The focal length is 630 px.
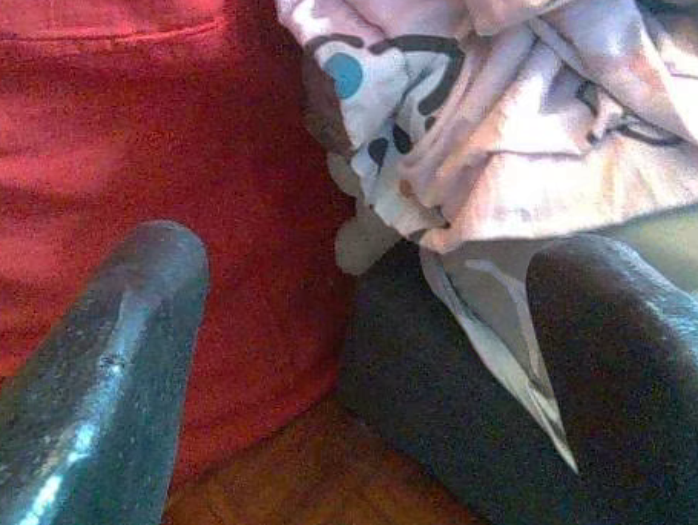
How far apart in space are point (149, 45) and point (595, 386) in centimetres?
31.6

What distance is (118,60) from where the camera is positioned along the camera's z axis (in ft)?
1.067

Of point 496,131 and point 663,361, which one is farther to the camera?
point 496,131

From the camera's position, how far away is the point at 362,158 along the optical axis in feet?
1.288

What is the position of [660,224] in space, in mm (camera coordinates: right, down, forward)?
(162, -20, 328)

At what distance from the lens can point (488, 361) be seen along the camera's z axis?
441 mm

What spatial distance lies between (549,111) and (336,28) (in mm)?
130

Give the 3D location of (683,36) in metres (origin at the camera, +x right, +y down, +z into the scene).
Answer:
(0.178, -0.121, 0.328)

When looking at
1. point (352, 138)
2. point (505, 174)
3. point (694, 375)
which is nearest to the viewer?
point (694, 375)

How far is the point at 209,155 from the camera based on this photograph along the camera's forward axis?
1.443 feet

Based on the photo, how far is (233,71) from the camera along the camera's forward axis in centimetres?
40.3

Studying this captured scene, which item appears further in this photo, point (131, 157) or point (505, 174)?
point (131, 157)

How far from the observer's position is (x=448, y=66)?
35.6 centimetres

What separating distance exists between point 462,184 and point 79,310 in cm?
29.1

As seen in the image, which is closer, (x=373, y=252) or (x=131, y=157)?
(x=131, y=157)

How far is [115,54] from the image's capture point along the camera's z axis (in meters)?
0.320

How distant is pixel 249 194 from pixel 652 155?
29.6 cm

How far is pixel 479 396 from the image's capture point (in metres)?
0.475

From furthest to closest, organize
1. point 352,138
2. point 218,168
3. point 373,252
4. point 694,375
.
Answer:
point 373,252, point 218,168, point 352,138, point 694,375

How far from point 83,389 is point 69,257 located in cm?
37.2

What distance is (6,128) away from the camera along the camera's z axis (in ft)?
1.032

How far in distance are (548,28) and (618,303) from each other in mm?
297

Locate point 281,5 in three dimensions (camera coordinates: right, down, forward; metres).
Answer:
(-0.041, -0.155, 0.362)
